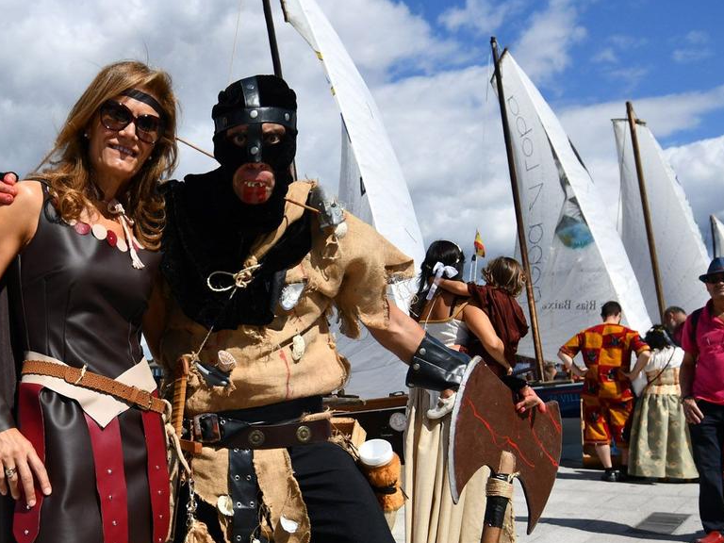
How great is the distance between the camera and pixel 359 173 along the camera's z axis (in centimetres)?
1655

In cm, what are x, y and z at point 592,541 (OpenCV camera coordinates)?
(169, 206, 738)

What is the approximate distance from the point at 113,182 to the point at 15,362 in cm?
51

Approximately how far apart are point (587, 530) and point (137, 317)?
254 inches

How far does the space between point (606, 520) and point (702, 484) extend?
140cm

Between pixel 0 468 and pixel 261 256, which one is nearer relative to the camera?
pixel 0 468

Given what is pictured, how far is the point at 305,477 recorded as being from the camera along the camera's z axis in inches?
94.7

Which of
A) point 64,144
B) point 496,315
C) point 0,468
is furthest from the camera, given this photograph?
point 496,315

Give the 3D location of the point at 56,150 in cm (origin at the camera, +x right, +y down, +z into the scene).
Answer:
(-75, -31, 223)

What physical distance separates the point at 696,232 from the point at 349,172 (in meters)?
10.8

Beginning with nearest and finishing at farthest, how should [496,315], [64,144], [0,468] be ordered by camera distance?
[0,468] < [64,144] < [496,315]

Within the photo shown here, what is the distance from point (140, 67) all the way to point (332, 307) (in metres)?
0.86

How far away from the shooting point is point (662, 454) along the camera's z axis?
11.0 m

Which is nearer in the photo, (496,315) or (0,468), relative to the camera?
(0,468)

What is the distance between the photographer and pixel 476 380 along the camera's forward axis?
2.35m

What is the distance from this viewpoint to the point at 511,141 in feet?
65.9

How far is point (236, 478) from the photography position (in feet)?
7.67

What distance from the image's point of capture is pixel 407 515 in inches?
211

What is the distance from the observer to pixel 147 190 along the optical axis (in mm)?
2344

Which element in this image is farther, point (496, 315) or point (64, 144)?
point (496, 315)

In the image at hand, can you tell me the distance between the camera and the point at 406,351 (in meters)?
2.65

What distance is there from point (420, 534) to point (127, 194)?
355cm

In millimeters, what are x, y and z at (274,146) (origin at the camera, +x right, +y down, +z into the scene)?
(-221, -302, 2330)
